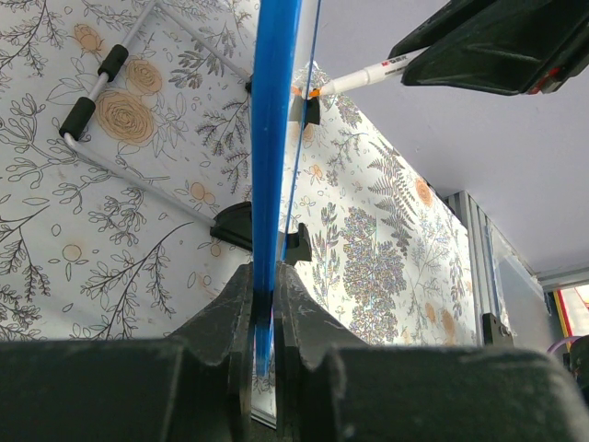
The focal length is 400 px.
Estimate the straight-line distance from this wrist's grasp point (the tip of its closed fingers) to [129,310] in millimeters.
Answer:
99

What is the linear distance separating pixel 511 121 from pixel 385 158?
209 mm

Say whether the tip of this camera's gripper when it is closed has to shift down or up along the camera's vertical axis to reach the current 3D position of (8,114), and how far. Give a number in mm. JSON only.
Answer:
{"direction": "up", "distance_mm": 75}

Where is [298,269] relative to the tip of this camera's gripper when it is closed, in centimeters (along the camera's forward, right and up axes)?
(16.3, 1.3, -1.8)

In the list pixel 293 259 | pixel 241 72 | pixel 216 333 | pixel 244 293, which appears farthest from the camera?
pixel 241 72

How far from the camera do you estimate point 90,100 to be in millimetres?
220

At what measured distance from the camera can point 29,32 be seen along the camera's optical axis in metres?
0.21

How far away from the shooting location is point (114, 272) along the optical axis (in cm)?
20.5

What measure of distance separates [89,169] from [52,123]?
31mm

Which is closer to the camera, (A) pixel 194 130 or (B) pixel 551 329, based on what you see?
(A) pixel 194 130

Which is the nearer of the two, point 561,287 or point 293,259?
point 293,259

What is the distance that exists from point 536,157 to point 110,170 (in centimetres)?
60.3

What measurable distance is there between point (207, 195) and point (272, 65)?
0.21 metres

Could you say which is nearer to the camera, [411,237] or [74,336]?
[74,336]

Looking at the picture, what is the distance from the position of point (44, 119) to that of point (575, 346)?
0.55 meters

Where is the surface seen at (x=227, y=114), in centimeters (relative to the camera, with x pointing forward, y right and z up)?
(31.0, -5.3, 8.4)

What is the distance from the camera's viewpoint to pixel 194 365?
4.0 cm

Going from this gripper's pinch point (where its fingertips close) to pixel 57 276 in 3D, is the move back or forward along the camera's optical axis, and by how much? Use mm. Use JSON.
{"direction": "forward", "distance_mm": 36}

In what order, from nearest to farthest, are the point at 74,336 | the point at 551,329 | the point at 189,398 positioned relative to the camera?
the point at 189,398
the point at 74,336
the point at 551,329

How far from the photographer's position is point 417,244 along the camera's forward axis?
477 mm

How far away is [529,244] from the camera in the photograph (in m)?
0.75

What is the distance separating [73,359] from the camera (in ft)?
0.11

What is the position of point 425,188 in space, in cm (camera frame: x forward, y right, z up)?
(55.7, 18.1, 4.5)

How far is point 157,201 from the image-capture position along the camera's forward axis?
239mm

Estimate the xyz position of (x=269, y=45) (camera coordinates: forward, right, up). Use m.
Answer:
(0.063, -0.004, 0.028)

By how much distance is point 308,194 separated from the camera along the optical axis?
1.170 feet

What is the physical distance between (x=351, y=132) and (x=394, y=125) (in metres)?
0.15
